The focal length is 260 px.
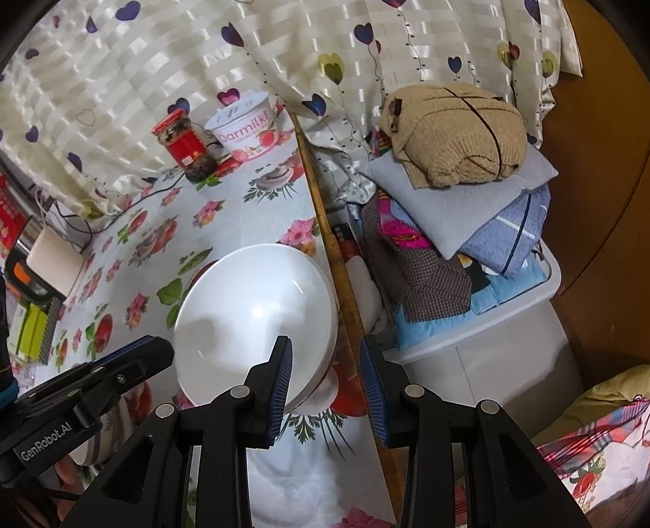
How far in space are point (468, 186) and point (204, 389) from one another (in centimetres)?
47.2

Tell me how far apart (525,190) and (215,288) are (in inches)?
21.45

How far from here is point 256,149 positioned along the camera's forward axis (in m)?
0.363

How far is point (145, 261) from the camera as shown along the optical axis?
0.322 metres

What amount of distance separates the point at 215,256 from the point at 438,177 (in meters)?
0.340

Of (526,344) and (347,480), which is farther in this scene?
(526,344)

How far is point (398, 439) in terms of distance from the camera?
0.061 m

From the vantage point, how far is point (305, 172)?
292 mm

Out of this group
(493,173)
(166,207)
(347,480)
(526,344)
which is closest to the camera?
(347,480)

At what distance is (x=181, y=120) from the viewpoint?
12.21 inches

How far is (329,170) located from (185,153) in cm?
31.3

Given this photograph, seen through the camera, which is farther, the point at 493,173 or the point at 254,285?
the point at 493,173

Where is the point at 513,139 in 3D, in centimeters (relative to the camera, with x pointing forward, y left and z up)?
(30.3, -31.8, 21.6)

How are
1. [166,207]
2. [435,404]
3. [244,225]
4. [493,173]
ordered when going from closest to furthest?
[435,404], [244,225], [493,173], [166,207]

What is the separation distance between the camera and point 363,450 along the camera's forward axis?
0.411 feet

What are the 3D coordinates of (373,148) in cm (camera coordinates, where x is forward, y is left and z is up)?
(53.8, -11.2, 26.8)

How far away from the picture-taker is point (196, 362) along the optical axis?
13.9 centimetres

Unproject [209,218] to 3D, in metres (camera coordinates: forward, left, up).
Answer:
(0.317, 0.156, 0.063)

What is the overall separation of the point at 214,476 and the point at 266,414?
29 mm

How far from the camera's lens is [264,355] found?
0.509ft

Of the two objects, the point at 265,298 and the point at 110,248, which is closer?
the point at 265,298

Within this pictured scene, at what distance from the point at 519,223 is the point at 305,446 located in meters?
0.485

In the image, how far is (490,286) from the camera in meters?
0.442
